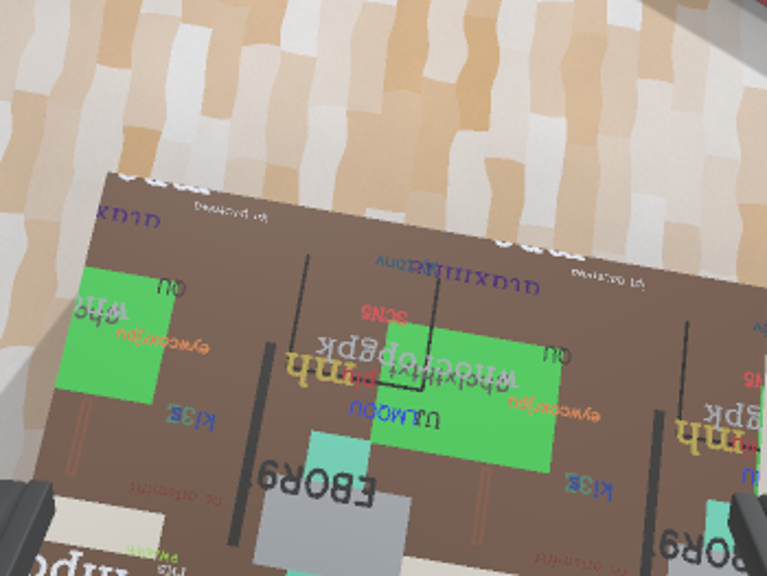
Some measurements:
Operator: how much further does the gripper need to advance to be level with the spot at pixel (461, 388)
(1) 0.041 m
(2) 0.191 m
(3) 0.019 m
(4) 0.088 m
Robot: 4
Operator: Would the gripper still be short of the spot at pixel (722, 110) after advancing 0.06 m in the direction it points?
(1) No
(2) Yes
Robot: 2
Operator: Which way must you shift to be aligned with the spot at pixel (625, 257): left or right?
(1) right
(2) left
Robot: 1
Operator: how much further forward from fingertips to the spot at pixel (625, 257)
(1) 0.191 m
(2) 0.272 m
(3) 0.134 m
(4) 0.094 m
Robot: 3
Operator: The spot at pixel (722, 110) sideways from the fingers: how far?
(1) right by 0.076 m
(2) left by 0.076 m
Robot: 1
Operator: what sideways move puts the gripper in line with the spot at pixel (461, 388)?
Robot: right by 0.013 m
